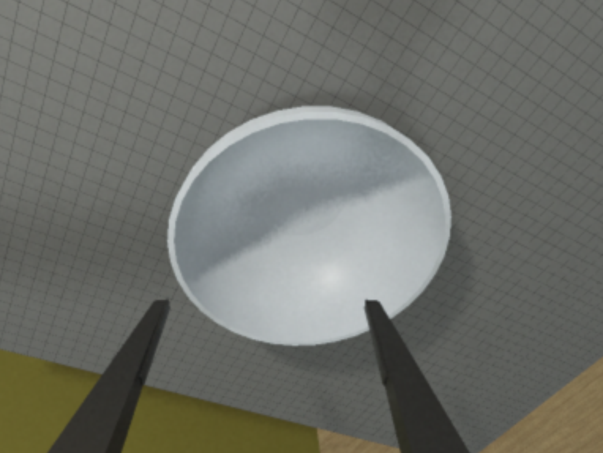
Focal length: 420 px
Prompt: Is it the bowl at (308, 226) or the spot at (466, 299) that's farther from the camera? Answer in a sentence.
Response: The spot at (466, 299) is more distant.

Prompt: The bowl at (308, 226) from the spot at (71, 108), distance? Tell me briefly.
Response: About 156 mm apart.

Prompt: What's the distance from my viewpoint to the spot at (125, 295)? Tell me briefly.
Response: 300 mm.

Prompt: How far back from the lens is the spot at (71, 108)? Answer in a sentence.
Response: It's about 223 mm away.

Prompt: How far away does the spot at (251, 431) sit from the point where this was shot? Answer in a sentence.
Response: Its depth is about 709 mm.

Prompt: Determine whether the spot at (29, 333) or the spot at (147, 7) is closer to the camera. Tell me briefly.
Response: Looks like the spot at (147, 7).

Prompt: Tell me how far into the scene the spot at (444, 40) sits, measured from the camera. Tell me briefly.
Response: Depth: 225 mm.

